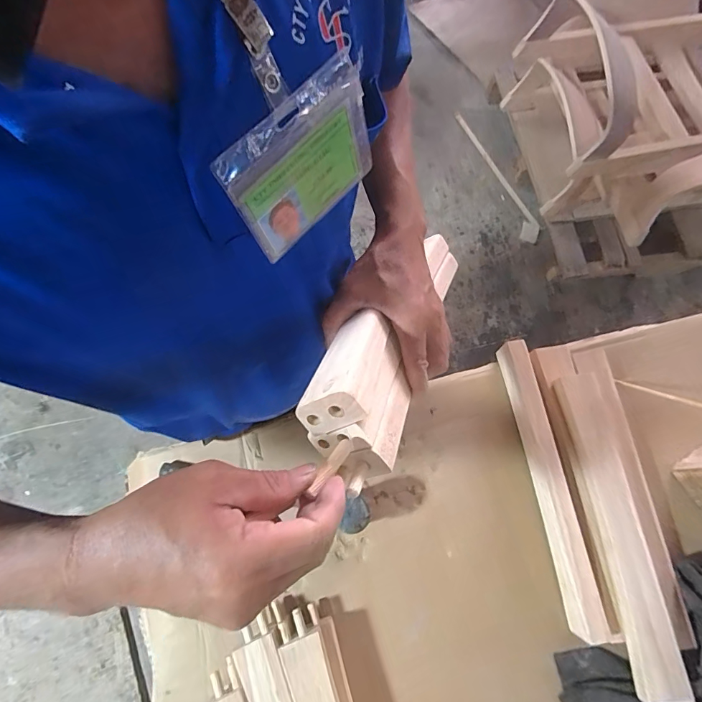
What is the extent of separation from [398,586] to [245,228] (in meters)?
0.499

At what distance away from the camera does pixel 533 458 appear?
21.65 inches

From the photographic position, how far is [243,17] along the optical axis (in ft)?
0.570

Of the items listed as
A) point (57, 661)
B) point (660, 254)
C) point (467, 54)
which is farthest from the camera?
point (467, 54)

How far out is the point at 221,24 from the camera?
0.171m

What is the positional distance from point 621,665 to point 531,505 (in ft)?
0.632

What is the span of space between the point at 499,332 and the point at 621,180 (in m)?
0.603

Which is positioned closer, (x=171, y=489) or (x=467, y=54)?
(x=171, y=489)

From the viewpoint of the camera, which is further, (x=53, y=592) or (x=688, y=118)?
(x=688, y=118)

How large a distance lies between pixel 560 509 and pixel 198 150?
0.549m

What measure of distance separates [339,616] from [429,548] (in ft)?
0.469

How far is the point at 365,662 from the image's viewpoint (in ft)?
1.679

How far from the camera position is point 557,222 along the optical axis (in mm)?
1520

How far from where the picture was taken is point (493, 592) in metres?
0.535

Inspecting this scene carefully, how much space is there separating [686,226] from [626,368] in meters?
1.324

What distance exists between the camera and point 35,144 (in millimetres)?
159

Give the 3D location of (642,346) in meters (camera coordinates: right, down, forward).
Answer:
(0.450, -0.007, 0.637)

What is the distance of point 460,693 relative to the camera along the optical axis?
0.501 metres

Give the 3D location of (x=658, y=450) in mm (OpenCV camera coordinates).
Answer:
(441, 143, 591)

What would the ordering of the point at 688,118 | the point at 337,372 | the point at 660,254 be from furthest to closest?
1. the point at 660,254
2. the point at 688,118
3. the point at 337,372

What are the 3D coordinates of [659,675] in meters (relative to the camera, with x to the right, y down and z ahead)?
(0.336, 0.353, 0.449)

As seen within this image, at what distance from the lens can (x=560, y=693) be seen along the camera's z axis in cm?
49.2
